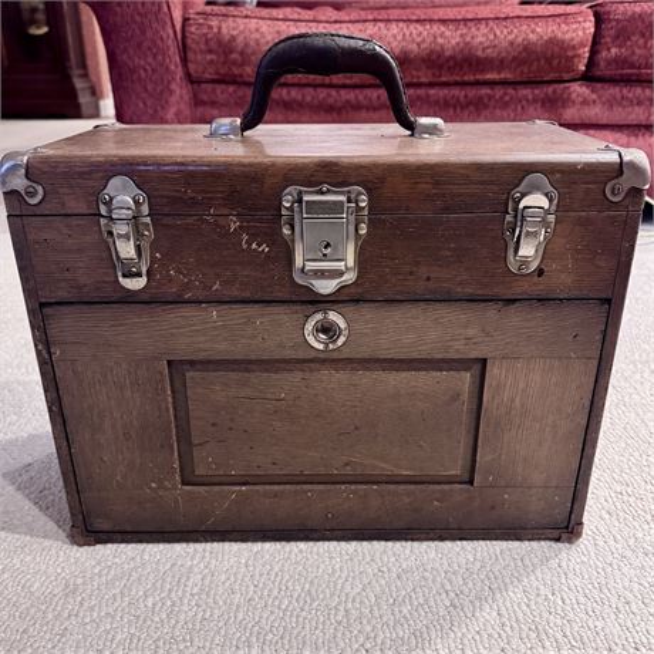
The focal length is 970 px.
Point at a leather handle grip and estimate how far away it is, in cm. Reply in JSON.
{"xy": [327, 66], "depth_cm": 70.2}
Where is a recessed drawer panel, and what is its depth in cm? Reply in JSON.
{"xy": [326, 422], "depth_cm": 72.7}
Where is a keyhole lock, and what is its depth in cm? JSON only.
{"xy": [326, 330], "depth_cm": 69.3}
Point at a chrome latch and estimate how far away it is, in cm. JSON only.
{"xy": [127, 229], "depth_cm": 65.3}
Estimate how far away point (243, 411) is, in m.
0.72
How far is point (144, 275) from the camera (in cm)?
67.1
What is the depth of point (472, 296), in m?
0.68
